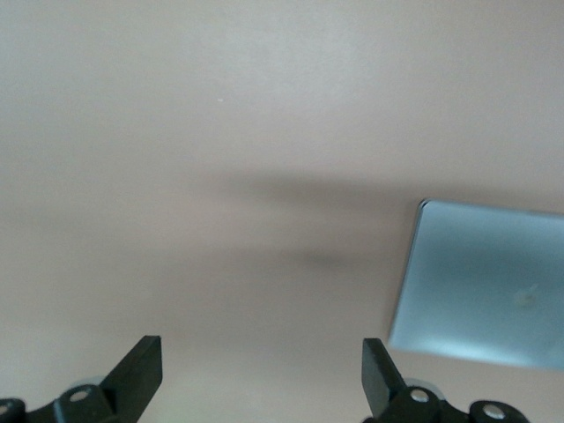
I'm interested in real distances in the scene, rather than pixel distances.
Estimate the distance that separates the point at (139, 277) and the point at (350, 92). Reply in plain English.
Answer: Just about 36.1 centimetres.
Find the distance between the point at (34, 384) and the camera. Reply in plain English.
Answer: Looks like 52.9 centimetres.
how far is the point at (184, 270) from the point at (279, 364) in real life
Reply in plain English.
Answer: Around 19.2 centimetres, point to point.
Out of the point at (184, 270) and the point at (166, 79), which one is the farther away? Reply in plain English.
Answer: The point at (184, 270) sits farther back.
